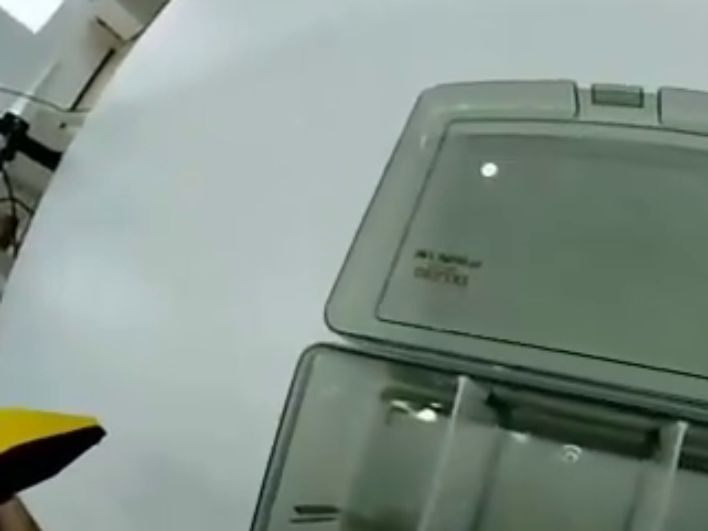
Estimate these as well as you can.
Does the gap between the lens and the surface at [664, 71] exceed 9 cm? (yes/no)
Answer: Yes
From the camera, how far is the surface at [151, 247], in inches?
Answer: 12.5
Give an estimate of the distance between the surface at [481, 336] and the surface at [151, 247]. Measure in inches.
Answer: 10.4
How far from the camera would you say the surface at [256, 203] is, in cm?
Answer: 27.0
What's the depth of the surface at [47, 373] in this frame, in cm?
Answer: 35.4
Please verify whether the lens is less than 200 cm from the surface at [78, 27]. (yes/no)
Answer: No
